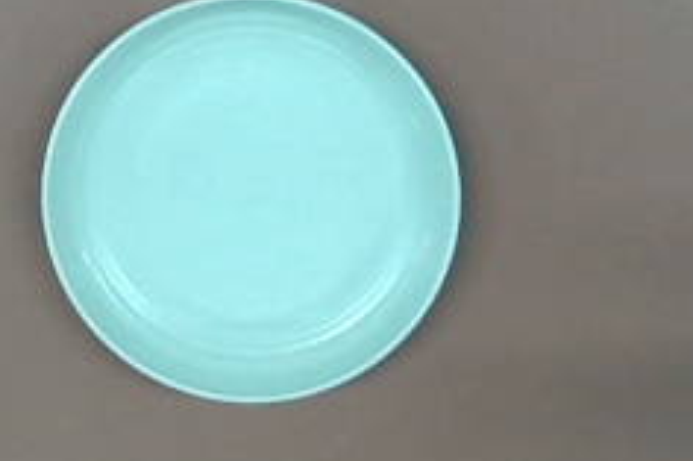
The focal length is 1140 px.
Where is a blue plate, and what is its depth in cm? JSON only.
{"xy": [254, 168], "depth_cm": 55.7}
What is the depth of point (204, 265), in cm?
56.5
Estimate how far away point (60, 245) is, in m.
0.548
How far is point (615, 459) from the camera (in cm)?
57.7
